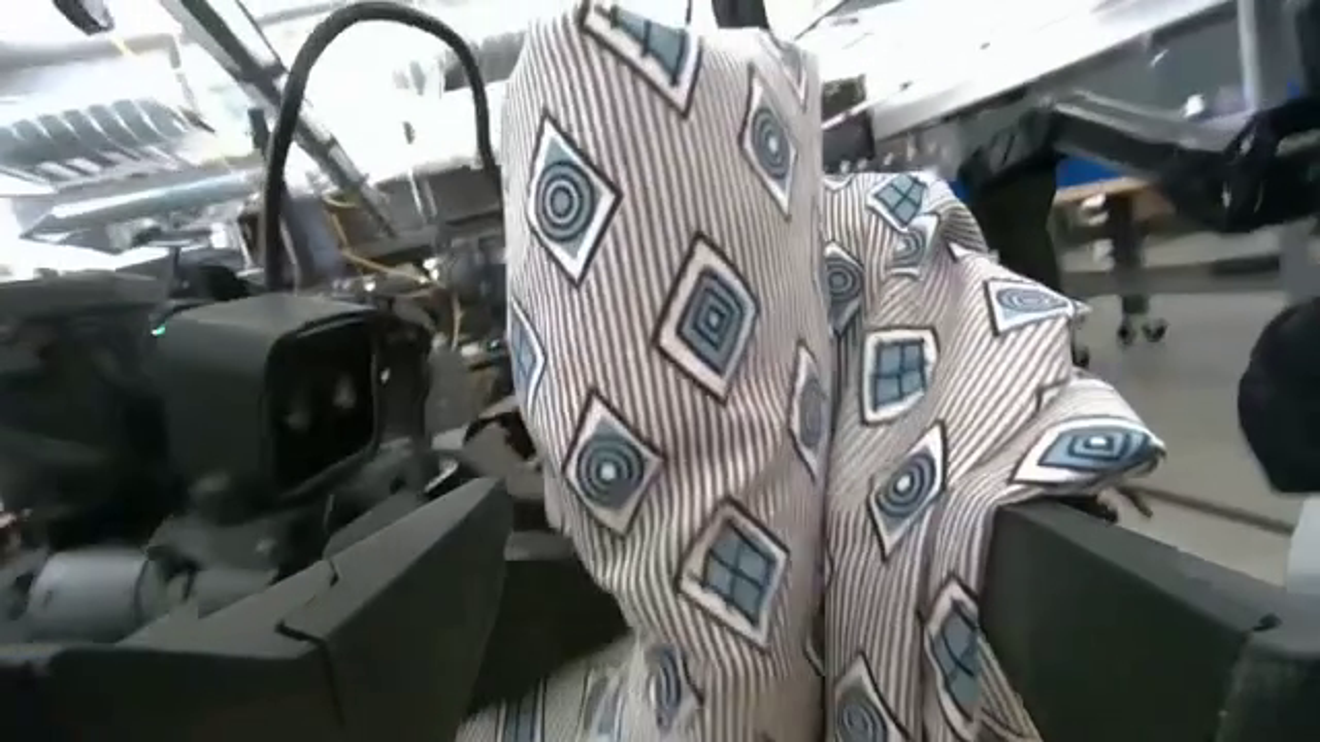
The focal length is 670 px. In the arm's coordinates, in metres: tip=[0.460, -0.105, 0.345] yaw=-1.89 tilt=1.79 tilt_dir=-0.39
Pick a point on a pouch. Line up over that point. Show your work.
Pouch: pixel (702, 413)
Spot straight below the gripper: (727, 493)
Error right in the picture ≈ 0.000 m
Error up in the picture ≈ -0.006 m, ignoring height (the point only appears above the landing spot because of the viewpoint)
Picture right, in the arm's axes = (cos(yaw), sin(yaw)) = (cos(-1.89), sin(-1.89)) = (-0.314, -0.949)
Picture up, in the arm's axes = (-sin(yaw), cos(yaw)) = (0.949, -0.314)
Move = error right * picture right + error up * picture up = 0.000 * (-0.314, -0.949) + (-0.006) * (0.949, -0.314) = (-0.006, 0.002) m
New position = tip + move = (0.460, -0.105) + (-0.006, 0.002) = (0.454, -0.103) m
Length of the move = sqrt((-0.006)^2 + 0.002^2) = 0.006 m
Lined up before moving (within 0.02 m)? 0.006 < 0.02, so yes
